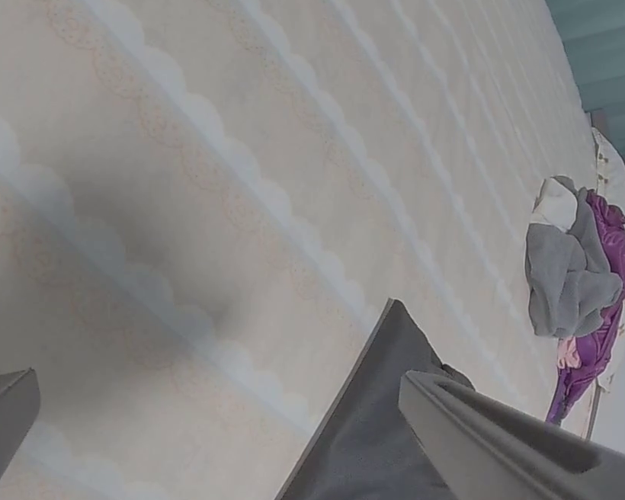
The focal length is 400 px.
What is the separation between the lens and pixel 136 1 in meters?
0.145

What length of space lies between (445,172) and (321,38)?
17.3 cm

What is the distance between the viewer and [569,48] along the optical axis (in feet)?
4.348

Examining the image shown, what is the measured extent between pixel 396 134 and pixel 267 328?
176 millimetres

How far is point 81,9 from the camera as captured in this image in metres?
0.127

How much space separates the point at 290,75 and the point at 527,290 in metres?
0.471

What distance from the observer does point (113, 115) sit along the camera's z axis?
142 millimetres

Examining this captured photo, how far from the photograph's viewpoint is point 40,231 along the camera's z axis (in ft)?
0.403

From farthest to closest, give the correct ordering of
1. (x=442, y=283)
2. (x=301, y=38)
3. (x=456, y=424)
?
(x=442, y=283) > (x=301, y=38) > (x=456, y=424)

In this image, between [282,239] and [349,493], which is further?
[349,493]

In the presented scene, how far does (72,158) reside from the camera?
5.14 inches

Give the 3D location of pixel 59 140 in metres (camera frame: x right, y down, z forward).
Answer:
(-0.096, -0.040, 0.126)

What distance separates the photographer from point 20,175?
0.116m

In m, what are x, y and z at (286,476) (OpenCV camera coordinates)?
(-0.010, 0.132, 0.218)

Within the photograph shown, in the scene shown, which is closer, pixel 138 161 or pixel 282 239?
pixel 138 161

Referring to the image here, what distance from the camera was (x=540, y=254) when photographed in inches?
20.14

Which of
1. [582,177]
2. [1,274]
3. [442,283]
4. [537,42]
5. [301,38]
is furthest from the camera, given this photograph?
[582,177]

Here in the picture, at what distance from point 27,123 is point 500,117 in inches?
20.19

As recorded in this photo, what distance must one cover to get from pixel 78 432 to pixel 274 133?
17.1 cm

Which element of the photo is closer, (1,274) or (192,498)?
(1,274)

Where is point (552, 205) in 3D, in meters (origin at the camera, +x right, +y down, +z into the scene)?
(0.360, -0.056, 0.561)

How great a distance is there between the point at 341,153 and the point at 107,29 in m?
0.155

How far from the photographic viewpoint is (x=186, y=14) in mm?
165
